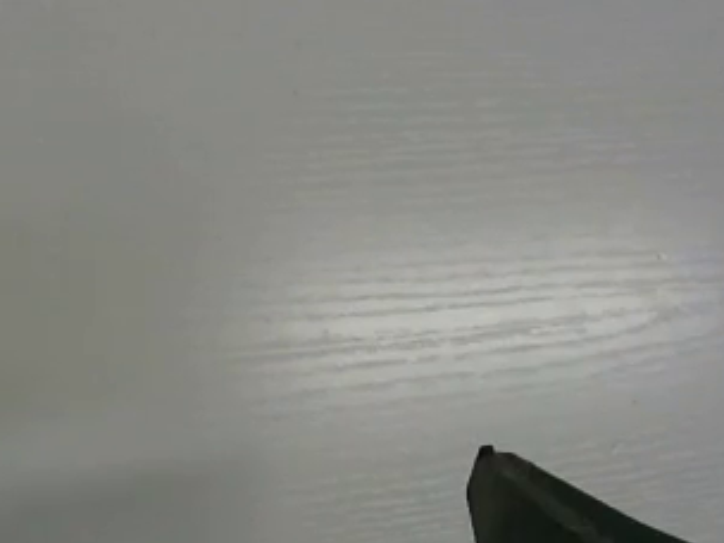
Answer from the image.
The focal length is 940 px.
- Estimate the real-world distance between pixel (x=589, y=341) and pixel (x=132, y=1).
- Straight line: 16.6 cm.
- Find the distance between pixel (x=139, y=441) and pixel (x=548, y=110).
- 15.5 cm or so.
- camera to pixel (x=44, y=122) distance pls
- About 25.6 cm from the camera.
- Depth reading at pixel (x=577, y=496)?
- Somewhere near 12.1 cm.
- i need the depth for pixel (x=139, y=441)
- About 25.2 cm.
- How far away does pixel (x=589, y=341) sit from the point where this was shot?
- Its depth is about 28.7 cm.
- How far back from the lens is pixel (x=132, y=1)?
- It's 26.6 cm away.
